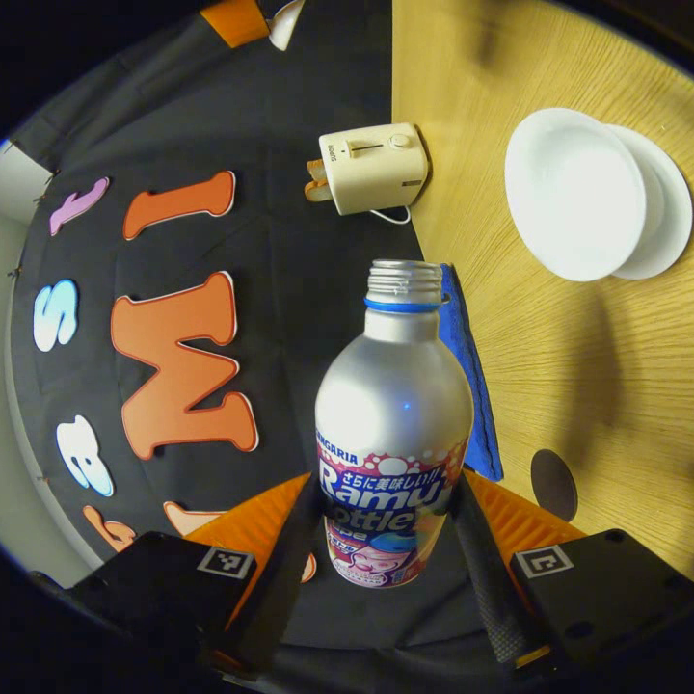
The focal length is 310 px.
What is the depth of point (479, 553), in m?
0.08
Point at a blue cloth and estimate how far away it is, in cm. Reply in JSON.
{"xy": [454, 319], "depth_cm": 42.3}
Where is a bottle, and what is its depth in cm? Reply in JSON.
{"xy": [394, 401], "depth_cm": 8.9}
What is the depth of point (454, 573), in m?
0.48
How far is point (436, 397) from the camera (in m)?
0.09
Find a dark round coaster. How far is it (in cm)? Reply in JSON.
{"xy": [548, 470], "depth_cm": 24.8}
